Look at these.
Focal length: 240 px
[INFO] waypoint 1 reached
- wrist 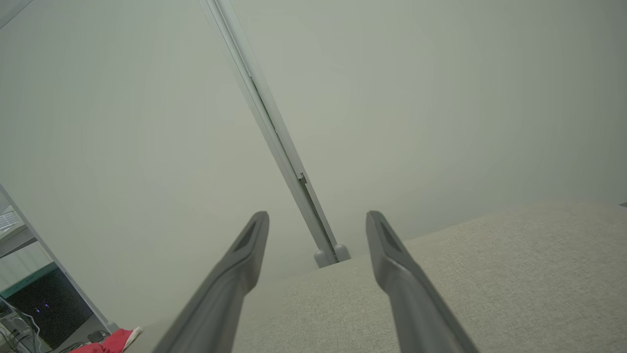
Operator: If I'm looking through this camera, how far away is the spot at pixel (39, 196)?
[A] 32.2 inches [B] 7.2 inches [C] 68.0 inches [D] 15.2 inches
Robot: A
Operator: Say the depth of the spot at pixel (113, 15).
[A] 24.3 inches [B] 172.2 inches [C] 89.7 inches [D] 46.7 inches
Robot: A
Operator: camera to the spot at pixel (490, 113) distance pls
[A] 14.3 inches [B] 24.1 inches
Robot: B
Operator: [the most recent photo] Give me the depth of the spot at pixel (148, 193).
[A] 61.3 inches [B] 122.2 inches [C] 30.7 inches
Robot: C
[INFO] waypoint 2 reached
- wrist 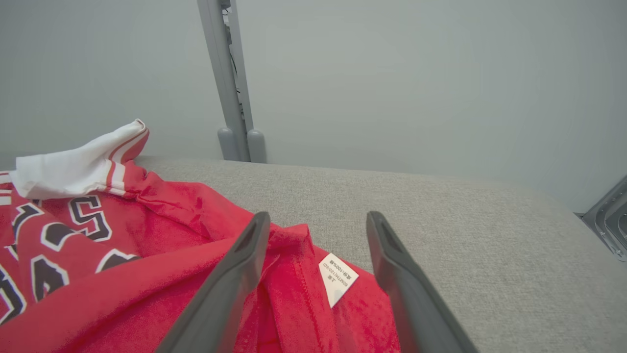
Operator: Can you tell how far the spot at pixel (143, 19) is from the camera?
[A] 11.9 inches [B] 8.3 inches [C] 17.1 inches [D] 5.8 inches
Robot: C
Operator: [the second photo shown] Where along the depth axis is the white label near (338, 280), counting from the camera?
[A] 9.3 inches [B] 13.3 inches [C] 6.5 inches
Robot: C
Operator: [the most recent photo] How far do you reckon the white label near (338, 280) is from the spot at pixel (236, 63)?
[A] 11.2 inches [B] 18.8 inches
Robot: B
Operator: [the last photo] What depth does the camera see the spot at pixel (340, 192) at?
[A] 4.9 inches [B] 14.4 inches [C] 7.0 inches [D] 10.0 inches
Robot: D
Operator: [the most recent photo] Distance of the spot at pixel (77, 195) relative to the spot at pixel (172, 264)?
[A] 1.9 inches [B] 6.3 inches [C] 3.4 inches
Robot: B
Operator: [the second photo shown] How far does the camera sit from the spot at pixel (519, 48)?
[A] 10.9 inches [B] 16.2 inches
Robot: B
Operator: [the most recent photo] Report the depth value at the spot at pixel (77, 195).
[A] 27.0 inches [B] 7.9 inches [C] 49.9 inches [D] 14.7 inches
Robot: B
